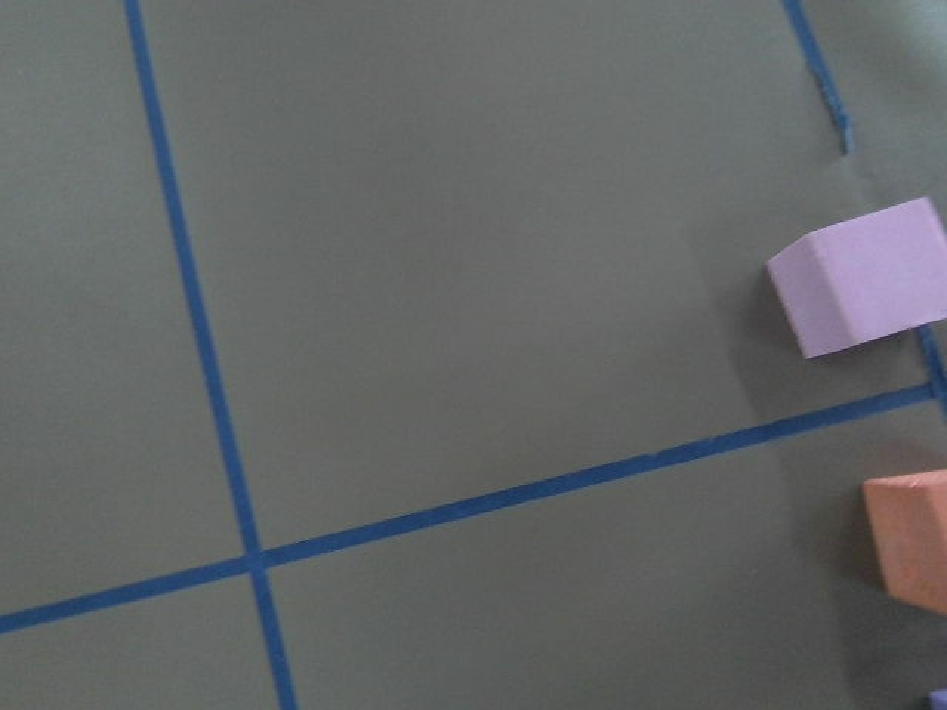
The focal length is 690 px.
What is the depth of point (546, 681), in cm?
37.2
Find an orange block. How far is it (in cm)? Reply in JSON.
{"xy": [906, 503], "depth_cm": 33.7}
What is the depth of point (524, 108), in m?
0.415
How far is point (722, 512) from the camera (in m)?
0.378
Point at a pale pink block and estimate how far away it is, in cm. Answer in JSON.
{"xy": [863, 280], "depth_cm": 33.3}
